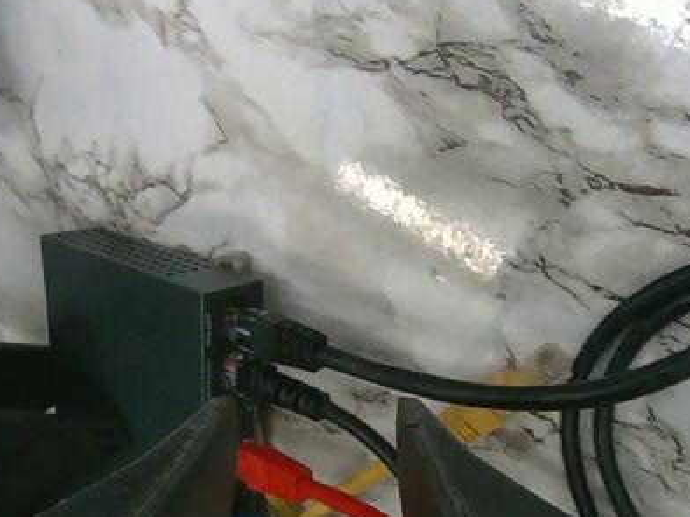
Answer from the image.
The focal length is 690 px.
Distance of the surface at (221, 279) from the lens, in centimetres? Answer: That's 22 cm.
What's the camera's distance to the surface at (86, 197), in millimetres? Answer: Looks like 285 mm.
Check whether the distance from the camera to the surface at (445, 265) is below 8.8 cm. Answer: no
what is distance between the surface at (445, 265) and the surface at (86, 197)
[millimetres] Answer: Approximately 162 mm.
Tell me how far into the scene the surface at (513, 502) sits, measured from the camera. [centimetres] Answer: Depth: 8 cm.
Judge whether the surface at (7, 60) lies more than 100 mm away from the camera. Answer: yes
